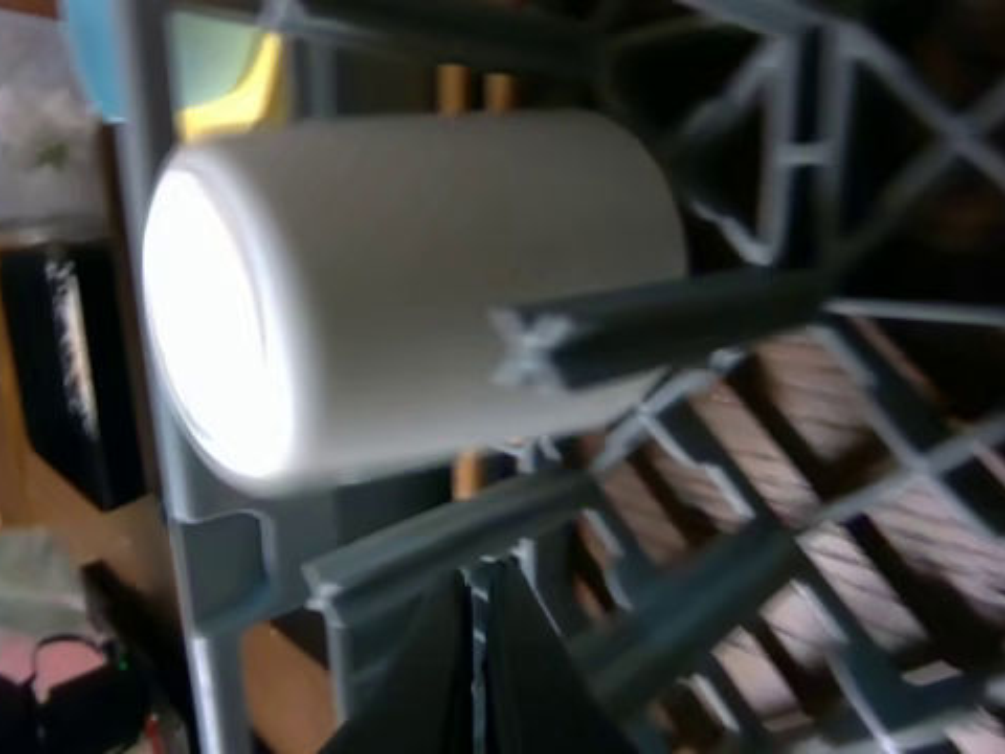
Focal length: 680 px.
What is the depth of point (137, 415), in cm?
45.3
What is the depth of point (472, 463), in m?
0.20
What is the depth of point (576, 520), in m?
0.20
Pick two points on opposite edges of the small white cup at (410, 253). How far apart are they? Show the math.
Physical size ≈ 5.6 cm
Endpoints: (391, 119), (439, 457)
Size in pixels = √((439 - 391)² + (457 - 119)²) = 341 px
